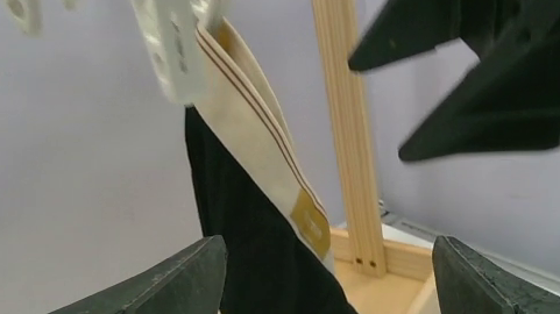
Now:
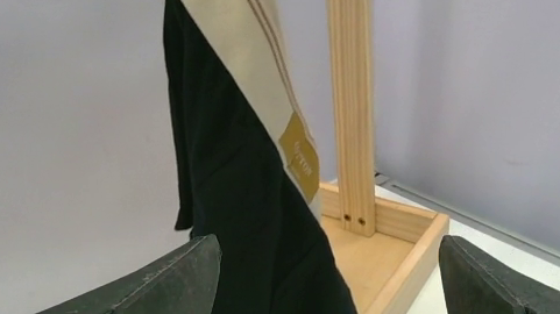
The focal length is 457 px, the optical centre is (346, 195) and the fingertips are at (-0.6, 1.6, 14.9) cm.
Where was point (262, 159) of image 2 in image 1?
[276, 233]
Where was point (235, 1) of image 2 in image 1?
[245, 114]
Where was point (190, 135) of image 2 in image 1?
[214, 220]
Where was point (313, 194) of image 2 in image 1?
[326, 252]
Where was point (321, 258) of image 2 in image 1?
[338, 306]
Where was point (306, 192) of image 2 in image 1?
[319, 251]
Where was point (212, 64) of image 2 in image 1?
[228, 162]
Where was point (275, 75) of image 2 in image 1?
[282, 162]
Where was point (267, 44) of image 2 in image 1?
[273, 141]
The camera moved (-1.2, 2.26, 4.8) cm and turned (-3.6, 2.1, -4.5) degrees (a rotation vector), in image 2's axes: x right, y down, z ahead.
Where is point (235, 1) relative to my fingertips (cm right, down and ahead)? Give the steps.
In image 1: (245, 114)
Lens distortion: small
Corrected for the turn = (245, 114) rotated by (3.6, -2.1, 4.5) degrees = (234, 75)
Shift in y = 75 − 1 = 74 px
Pixels from centre = 75 − 195 = -120 px
Depth = (focal length × move down − pixels from centre × move ahead) ÷ shift = (457 × 2.26 − (-120) × 4.8) ÷ 74 = (1032.82 − (-576)) ÷ 74 = 1608.82 ÷ 74 = 21.7 cm
Right of the camera = (x − centre x) × depth ÷ focal length = (235 − 346) × 21.7 ÷ 457 = -5.3 cm
Down from the camera = (y − centre y) × depth ÷ focal length = (1 − 195) × 21.7 ÷ 457 = -9.2 cm
Offset = (right, down, depth) − fingertips = (-5.3, -9.2, 21.7) − (-0.6, 1.6, 14.9) = (-4.7, -10.8, 6.8) cm
Between the fingers? no
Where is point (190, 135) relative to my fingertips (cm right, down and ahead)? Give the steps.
In image 1: (214, 220)
Lens distortion: small
Corrected for the turn = (214, 220) rotated by (3.6, -2.1, 4.5) degrees = (195, 180)
Shift in y = 180 − 135 = 45 px
Pixels from centre = 180 − 195 = -15 px
Depth = (focal length × move down − pixels from centre × move ahead) ÷ shift = (457 × 2.26 − (-15) × 4.8) ÷ 45 = (1032.82 − (-72)) ÷ 45 = 1104.82 ÷ 45 = 24.6 cm
Right of the camera = (x − centre x) × depth ÷ focal length = (190 − 346) × 24.6 ÷ 457 = -8.4 cm
Down from the camera = (y − centre y) × depth ÷ focal length = (135 − 195) × 24.6 ÷ 457 = -3.2 cm
Offset = (right, down, depth) − fingertips = (-8.4, -3.2, 24.6) − (-0.6, 1.6, 14.9) = (-7.8, -4.8, 9.7) cm
Between the fingers? no
